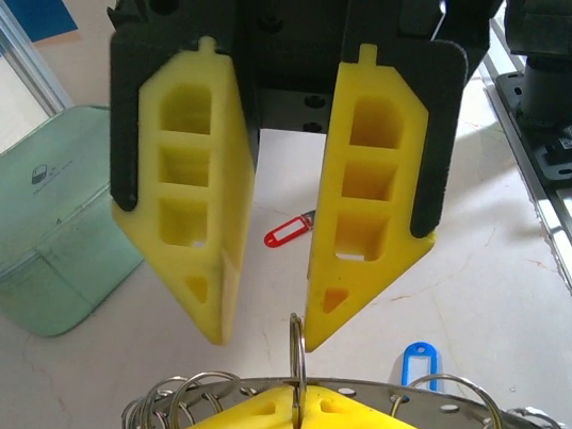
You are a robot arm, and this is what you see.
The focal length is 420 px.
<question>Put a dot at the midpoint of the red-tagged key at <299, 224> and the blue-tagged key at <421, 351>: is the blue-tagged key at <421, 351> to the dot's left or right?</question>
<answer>right</answer>
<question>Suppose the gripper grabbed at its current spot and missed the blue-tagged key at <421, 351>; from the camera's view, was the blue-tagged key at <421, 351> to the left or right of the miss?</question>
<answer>right</answer>
